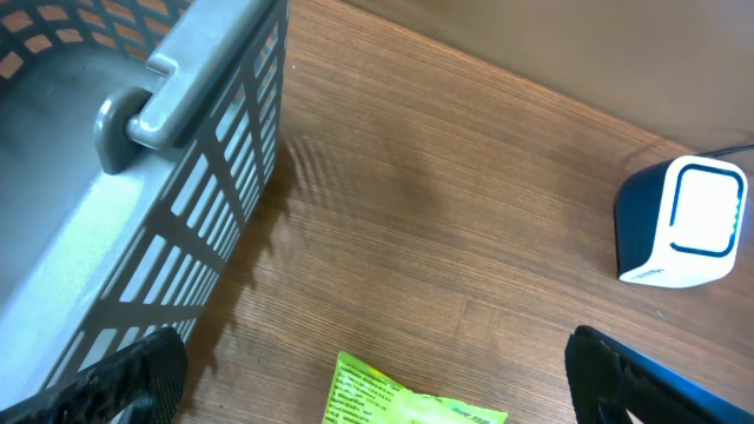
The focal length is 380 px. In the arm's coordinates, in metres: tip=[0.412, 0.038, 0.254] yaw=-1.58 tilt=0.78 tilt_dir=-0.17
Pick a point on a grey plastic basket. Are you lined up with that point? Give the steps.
Grey plastic basket: pixel (139, 139)
Going straight down, the gripper lands at: (330, 339)
Error right in the image: about -0.073 m
Error up in the image: about 0.059 m
Image right, in the arm's axes = (cos(yaw), sin(yaw)) = (cos(-1.58), sin(-1.58)) = (-0.009, -1.000)
Image up, in the arm's axes = (-sin(yaw), cos(yaw)) = (1.000, -0.009)
Move = error right * image right + error up * image up = -0.073 * (-0.009, -1.000) + 0.059 * (1.000, -0.009) = (0.060, 0.072) m
New position = tip + move = (0.412, 0.038) + (0.060, 0.072) = (0.472, 0.110) m
Distance to move = sqrt(0.060^2 + 0.072^2) = 0.094 m
Lined up (within 0.02 m)? 0.094 >= 0.02, so no
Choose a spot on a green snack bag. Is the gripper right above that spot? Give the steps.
Green snack bag: pixel (368, 399)
Going straight down, the gripper lands at: (330, 339)
Error right in the image: about 0.031 m
Error up in the image: about -0.047 m
Image right, in the arm's axes = (cos(yaw), sin(yaw)) = (cos(-1.58), sin(-1.58)) = (-0.009, -1.000)
Image up, in the arm's axes = (-sin(yaw), cos(yaw)) = (1.000, -0.009)
Move = error right * image right + error up * image up = 0.031 * (-0.009, -1.000) + (-0.047) * (1.000, -0.009) = (-0.047, -0.031) m
New position = tip + move = (0.412, 0.038) + (-0.047, -0.031) = (0.365, 0.007) m
Distance to move = sqrt((-0.047)^2 + (-0.031)^2) = 0.056 m
Lined up (within 0.02 m)? 0.056 >= 0.02, so no
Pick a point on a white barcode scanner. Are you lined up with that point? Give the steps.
White barcode scanner: pixel (681, 198)
Going straight down, the gripper lands at: (330, 339)
Error right in the image: about 0.319 m
Error up in the image: about 0.130 m
Image right, in the arm's axes = (cos(yaw), sin(yaw)) = (cos(-1.58), sin(-1.58)) = (-0.009, -1.000)
Image up, in the arm's axes = (-sin(yaw), cos(yaw)) = (1.000, -0.009)
Move = error right * image right + error up * image up = 0.319 * (-0.009, -1.000) + 0.130 * (1.000, -0.009) = (0.127, -0.320) m
New position = tip + move = (0.412, 0.038) + (0.127, -0.320) = (0.539, -0.282) m
Distance to move = sqrt(0.127^2 + (-0.320)^2) = 0.344 m
Lined up (within 0.02 m)? 0.344 >= 0.02, so no
